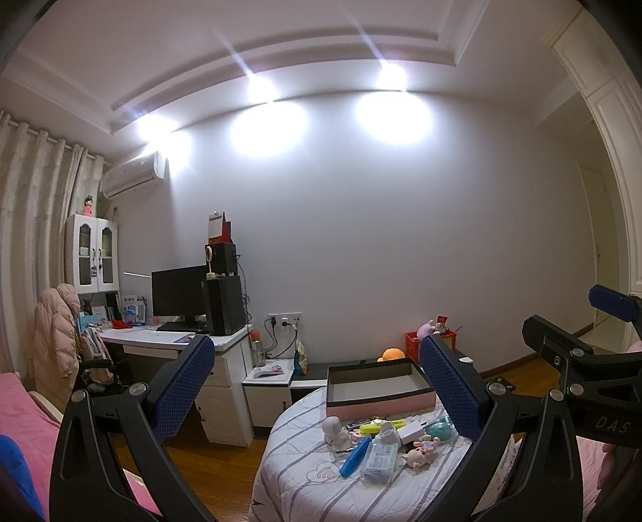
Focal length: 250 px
nearer the camera? the spot at pixel (226, 184) or the spot at pixel (389, 393)
[A] the spot at pixel (226, 184) [B] the spot at pixel (389, 393)
-> [B] the spot at pixel (389, 393)
nearer the camera? the spot at pixel (120, 242) or the spot at pixel (248, 92)
[A] the spot at pixel (120, 242) [B] the spot at pixel (248, 92)
-> [B] the spot at pixel (248, 92)
Kindly provide the distance between the spot at pixel (265, 243) and the spot at pixel (389, 393).
[A] 12.2 feet [B] 4.5 feet [C] 7.4 feet
-> [B] 4.5 feet
